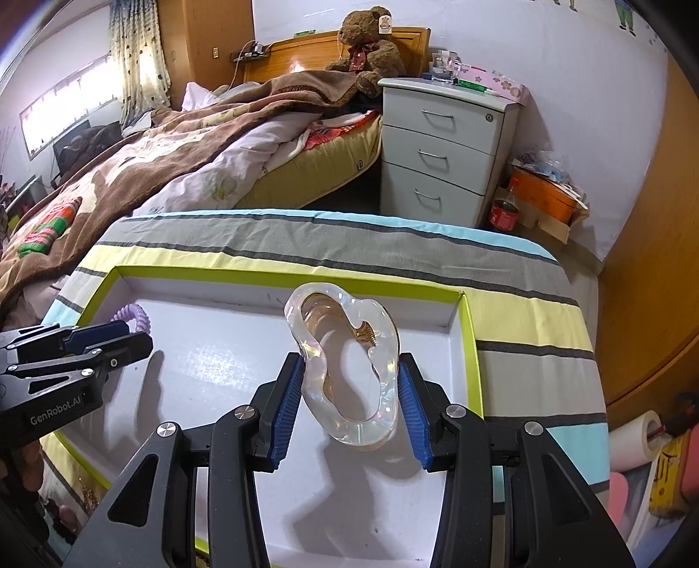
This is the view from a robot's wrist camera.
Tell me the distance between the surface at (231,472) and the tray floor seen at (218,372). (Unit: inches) 4.2 in
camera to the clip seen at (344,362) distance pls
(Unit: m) 0.150 m
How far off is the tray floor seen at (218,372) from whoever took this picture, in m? 0.145 m
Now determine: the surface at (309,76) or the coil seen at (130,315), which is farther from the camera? the surface at (309,76)
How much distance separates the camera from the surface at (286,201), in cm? 69.8 cm
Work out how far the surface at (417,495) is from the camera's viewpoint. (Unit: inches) 4.0 in
